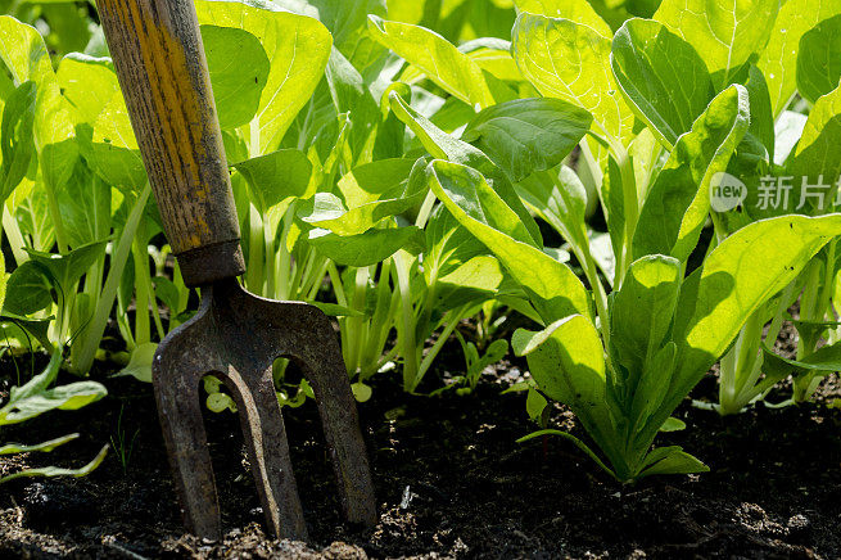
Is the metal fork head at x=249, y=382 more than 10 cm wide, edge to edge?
No

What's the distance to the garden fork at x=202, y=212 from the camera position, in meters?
0.531 m

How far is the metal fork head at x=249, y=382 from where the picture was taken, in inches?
21.4 in

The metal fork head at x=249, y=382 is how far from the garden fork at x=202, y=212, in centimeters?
6.4 cm

